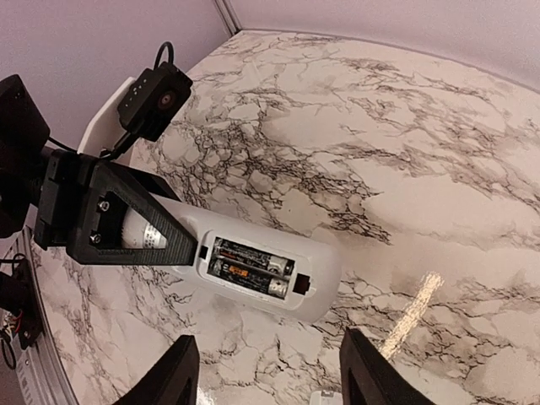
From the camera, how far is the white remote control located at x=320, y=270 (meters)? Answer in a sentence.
Along the camera's viewing axis, the white remote control located at x=320, y=270 is 0.140 meters out.

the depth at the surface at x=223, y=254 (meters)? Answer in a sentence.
The surface at x=223, y=254 has a depth from the camera of 0.151 meters.

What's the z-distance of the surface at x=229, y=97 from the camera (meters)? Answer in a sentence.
As far as I can tell, the surface at x=229, y=97 is 0.474 meters from the camera.

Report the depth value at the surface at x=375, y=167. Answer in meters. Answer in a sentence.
The z-distance from the camera to the surface at x=375, y=167 is 0.300 meters.

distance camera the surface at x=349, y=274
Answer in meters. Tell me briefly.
The surface at x=349, y=274 is at a depth of 0.248 meters.

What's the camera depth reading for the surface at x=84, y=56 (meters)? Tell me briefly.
The surface at x=84, y=56 sits 0.483 meters from the camera.

